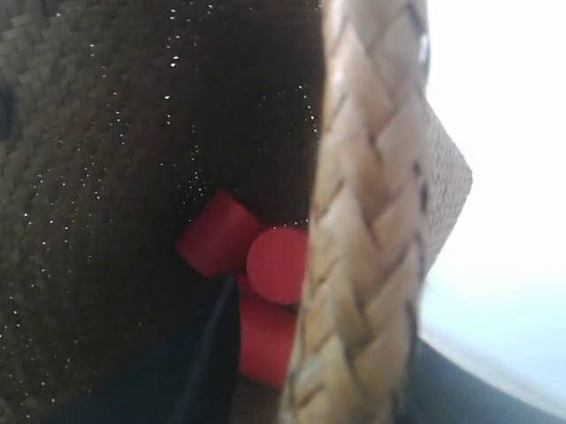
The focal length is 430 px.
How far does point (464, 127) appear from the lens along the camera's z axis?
44.2cm

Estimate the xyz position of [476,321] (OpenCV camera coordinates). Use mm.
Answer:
(148, 97, 335)

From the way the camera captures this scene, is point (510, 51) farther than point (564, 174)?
Yes

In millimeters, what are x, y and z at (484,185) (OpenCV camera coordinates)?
(184, -8, 400)

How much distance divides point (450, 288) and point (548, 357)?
3.09 inches

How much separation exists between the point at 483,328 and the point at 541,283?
2.30 inches

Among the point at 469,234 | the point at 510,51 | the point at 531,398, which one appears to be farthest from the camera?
the point at 510,51

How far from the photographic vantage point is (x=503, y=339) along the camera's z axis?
12.73 inches

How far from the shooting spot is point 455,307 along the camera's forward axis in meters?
0.345

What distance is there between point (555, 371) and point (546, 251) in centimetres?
9.3

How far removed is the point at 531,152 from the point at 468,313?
6.65 inches

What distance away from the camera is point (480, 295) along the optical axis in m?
0.346

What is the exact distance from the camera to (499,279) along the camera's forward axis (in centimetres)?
34.8

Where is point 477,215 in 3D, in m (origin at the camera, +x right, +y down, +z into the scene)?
(0.171, 0.019, 0.384)

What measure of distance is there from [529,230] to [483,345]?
0.106 meters

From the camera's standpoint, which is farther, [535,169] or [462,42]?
[462,42]

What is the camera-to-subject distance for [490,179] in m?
0.401

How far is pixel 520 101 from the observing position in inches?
17.39

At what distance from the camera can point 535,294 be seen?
33.5cm

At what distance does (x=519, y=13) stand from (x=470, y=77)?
113 mm

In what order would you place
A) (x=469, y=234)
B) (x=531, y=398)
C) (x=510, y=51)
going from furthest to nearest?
(x=510, y=51) → (x=469, y=234) → (x=531, y=398)

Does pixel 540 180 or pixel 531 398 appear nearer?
pixel 531 398

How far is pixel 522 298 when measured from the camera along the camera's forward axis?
1.101ft
